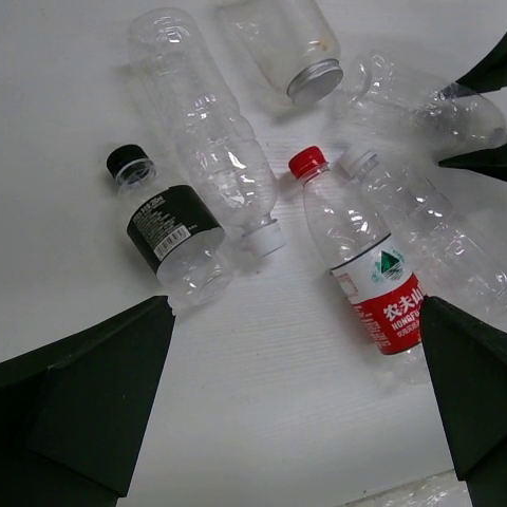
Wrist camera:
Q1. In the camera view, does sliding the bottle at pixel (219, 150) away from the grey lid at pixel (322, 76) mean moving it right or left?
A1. Left.

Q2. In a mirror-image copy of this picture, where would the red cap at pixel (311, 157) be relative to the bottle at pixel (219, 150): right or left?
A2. Left.

